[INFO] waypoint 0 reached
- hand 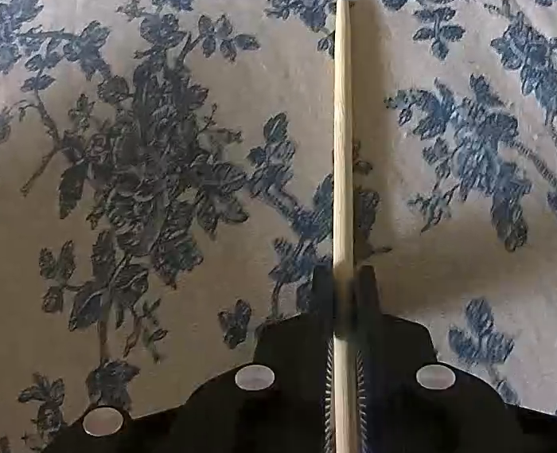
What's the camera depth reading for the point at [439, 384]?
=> around 0.078 m
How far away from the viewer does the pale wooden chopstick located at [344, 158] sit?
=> around 0.138 m
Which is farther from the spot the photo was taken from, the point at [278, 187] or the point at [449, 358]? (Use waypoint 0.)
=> the point at [278, 187]
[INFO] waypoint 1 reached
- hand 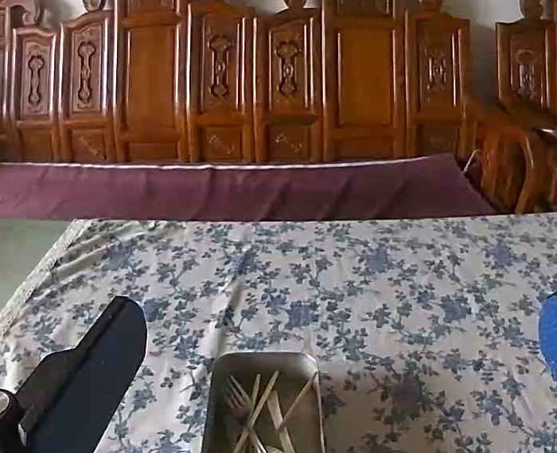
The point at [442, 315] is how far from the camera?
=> around 0.682 m
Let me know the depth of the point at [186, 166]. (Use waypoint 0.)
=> around 0.148 m
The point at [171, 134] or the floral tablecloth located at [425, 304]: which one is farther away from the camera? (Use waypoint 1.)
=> the point at [171, 134]
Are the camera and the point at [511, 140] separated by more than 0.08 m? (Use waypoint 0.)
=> yes
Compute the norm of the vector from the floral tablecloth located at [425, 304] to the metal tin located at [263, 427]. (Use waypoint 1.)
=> around 0.328 m
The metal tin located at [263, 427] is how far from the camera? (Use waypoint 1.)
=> around 0.511 m
